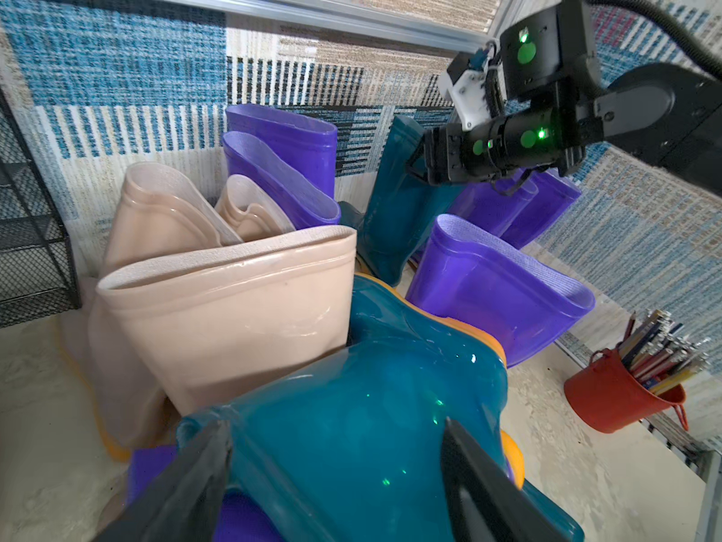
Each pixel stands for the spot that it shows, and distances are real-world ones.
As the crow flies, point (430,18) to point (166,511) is 69.3 cm.
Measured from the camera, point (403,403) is 20.3 cm away.
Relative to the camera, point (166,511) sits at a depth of 6.0 cm.
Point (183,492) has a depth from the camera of 6.6 cm.
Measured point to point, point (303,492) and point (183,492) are 8.5 cm apart.
